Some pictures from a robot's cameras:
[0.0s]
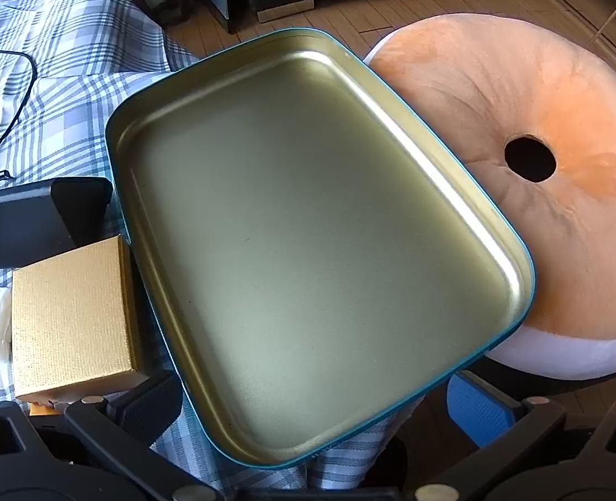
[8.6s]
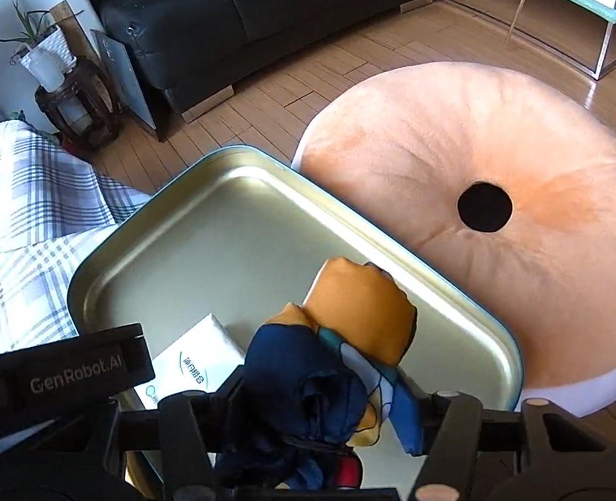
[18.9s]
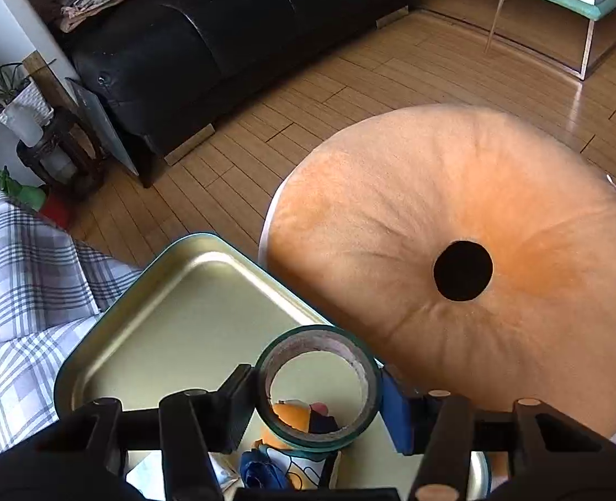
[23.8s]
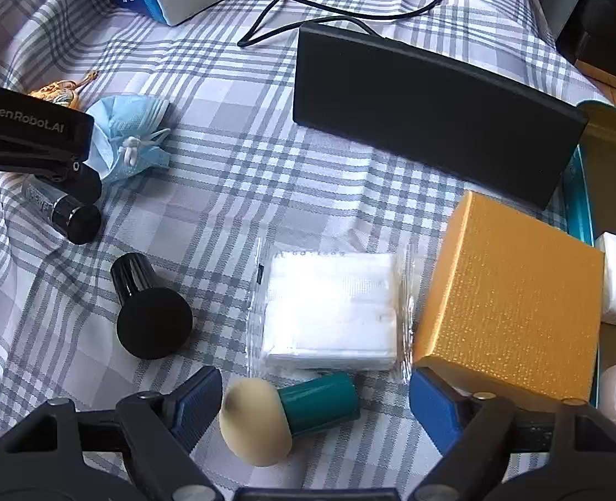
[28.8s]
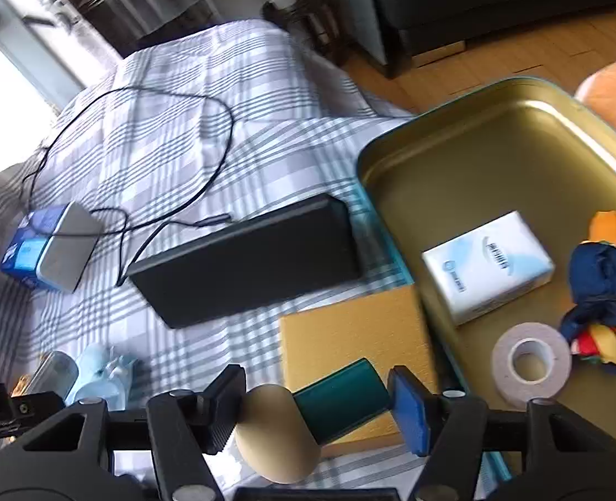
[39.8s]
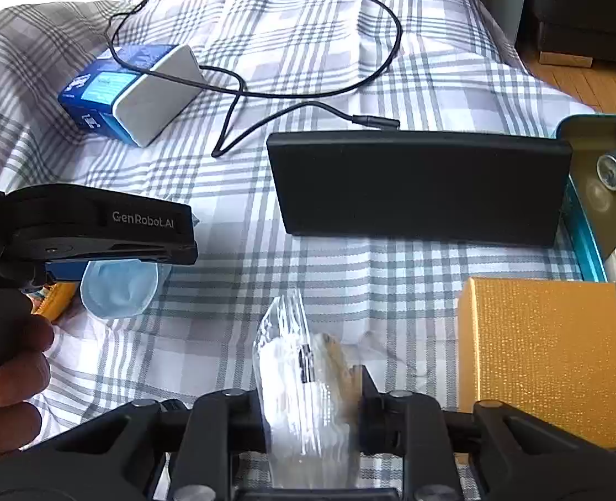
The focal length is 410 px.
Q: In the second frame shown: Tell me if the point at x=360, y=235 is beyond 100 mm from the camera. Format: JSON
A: {"value": true}
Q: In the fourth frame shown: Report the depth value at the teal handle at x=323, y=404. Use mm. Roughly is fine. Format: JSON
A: {"value_mm": 163}
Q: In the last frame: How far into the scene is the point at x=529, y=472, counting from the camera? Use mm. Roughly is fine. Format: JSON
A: {"value_mm": 55}
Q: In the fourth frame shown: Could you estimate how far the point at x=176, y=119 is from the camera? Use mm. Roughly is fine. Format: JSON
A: {"value_mm": 279}
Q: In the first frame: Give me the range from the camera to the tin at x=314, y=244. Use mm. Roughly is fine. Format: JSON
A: {"value_mm": 267}
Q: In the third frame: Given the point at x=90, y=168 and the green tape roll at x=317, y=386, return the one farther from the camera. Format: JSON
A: {"value": "point at x=90, y=168"}
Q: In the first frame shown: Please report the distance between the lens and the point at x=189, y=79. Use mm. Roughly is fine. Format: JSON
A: {"value_mm": 332}
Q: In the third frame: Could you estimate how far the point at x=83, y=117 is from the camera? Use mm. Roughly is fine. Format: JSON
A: {"value_mm": 1078}
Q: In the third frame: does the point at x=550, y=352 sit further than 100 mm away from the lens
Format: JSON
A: {"value": true}
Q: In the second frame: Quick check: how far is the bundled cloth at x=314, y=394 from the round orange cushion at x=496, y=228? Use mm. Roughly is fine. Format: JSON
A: {"value_mm": 285}
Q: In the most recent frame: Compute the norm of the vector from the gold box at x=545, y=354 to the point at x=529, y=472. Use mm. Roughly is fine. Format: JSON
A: {"value_mm": 127}
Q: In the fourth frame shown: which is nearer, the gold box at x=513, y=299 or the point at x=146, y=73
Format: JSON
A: {"value": "gold box at x=513, y=299"}
